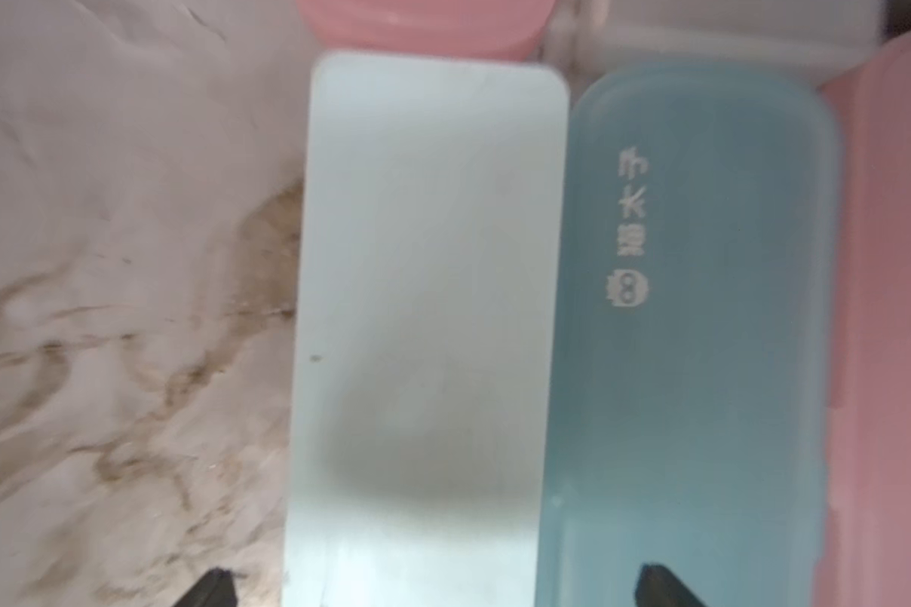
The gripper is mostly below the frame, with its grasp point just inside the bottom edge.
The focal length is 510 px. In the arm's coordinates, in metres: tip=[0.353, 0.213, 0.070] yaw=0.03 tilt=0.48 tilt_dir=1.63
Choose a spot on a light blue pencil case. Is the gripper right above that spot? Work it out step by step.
Light blue pencil case: at (701, 179)
Going straight down, the gripper lands at: (442, 527)
Gap right in the picture ≈ 0.067 m
Gap up in the picture ≈ 0.083 m
Picture right, in the arm's axes = (cos(yaw), sin(yaw)) = (cos(0.03), sin(0.03)) = (1.000, 0.030)
Picture up, in the arm's axes = (-sin(yaw), cos(yaw)) = (-0.030, 1.000)
Move = gap right × picture right + gap up × picture up = 0.067 × (1.000, 0.030) + 0.083 × (-0.030, 1.000) = (0.065, 0.085) m
New position = tip + move = (0.353, 0.213) + (0.065, 0.085) = (0.418, 0.298) m
Distance to move = √(0.065² + 0.085²) = 0.107 m
Lined up (within 0.02 m)? 0.107 ≥ 0.02, so no
